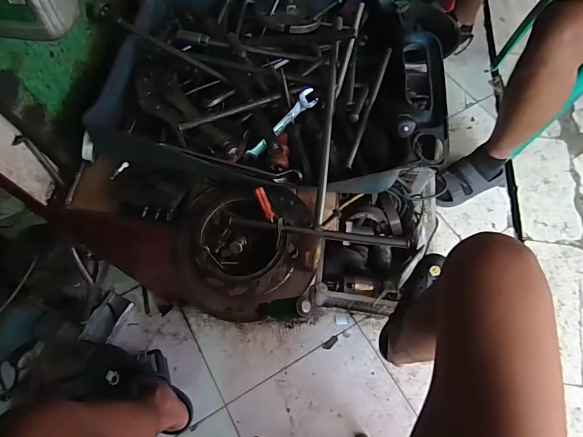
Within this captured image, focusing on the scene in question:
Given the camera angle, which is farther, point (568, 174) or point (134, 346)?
point (568, 174)

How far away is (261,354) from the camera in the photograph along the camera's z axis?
99.6 centimetres

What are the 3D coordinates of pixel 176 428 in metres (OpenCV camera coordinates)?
(-0.249, 0.451, 0.778)

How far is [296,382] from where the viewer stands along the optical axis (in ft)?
3.180

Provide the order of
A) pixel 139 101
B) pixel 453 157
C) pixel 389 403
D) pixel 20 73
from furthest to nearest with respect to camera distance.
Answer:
pixel 453 157 → pixel 389 403 → pixel 139 101 → pixel 20 73

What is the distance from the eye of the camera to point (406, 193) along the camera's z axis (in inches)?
42.40

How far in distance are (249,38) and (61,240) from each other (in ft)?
2.558

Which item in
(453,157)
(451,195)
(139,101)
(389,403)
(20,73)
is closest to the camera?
(20,73)

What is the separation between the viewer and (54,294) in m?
1.002

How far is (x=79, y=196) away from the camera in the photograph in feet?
1.586

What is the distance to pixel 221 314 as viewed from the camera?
0.422m

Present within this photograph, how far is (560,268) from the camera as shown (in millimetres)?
1200

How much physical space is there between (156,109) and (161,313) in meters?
0.713

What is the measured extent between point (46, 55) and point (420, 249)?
89.4 cm

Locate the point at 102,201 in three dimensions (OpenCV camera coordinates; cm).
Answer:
(-26.1, -2.4, 48.5)

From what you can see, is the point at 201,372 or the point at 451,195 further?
the point at 451,195

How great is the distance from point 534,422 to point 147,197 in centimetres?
49.7

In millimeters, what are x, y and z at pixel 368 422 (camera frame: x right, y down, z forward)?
(189, 511, 943)

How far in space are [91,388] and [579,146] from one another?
5.678 feet

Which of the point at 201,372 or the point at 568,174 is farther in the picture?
the point at 568,174

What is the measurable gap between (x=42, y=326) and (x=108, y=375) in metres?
0.250

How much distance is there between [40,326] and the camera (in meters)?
0.895

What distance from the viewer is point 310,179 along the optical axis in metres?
0.465
